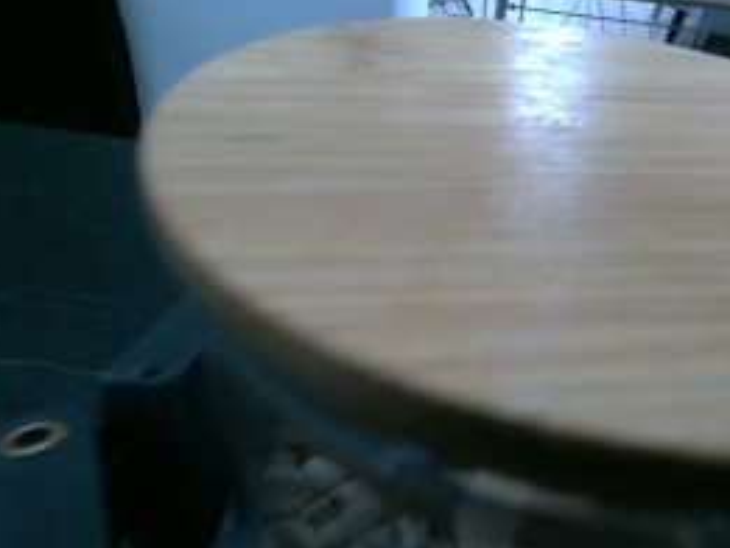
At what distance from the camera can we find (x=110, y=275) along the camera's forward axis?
1.565 ft

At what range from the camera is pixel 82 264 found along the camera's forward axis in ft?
1.602

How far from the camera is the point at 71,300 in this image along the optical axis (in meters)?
0.452

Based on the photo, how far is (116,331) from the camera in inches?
16.70

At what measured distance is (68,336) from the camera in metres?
0.421

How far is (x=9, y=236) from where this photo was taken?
51.9 centimetres

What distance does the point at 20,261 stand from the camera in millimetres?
490

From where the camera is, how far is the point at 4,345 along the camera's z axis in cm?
41.5
